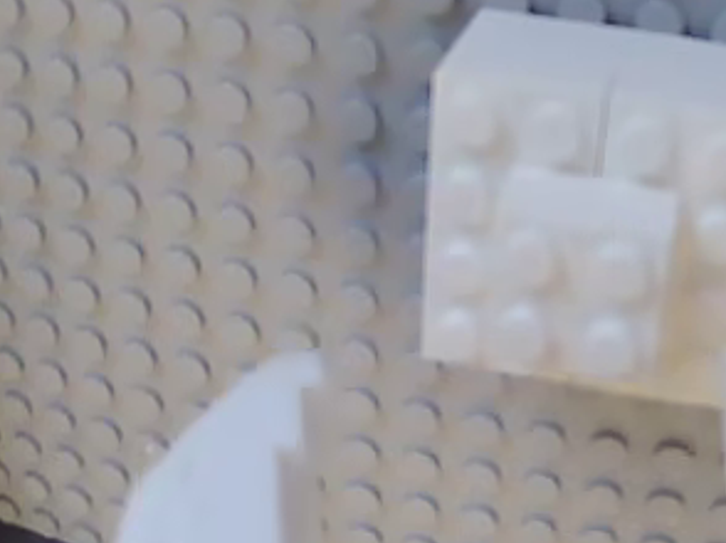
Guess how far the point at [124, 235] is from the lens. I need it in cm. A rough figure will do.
Around 18 cm.
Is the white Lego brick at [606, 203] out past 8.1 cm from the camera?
Yes.
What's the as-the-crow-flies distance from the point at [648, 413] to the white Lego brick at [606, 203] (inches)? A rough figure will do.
Around 2 in.
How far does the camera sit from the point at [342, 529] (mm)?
Around 192 mm.
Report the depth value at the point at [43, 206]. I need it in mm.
Around 180 mm.
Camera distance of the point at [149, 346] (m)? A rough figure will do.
Around 0.19 m.
